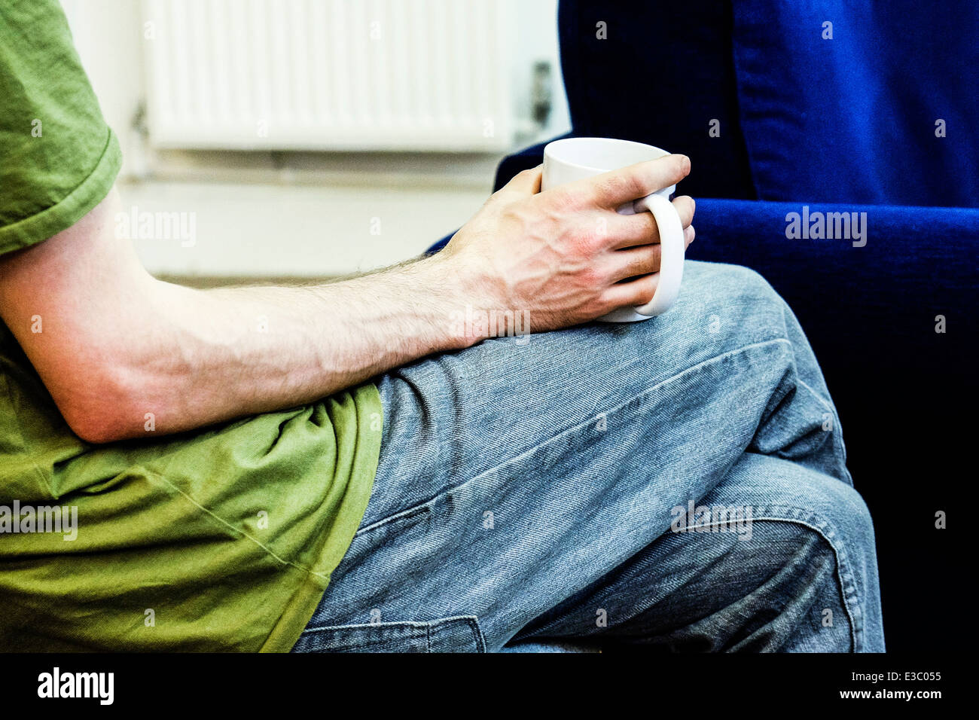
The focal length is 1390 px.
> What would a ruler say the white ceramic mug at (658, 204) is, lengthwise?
11.0 cm
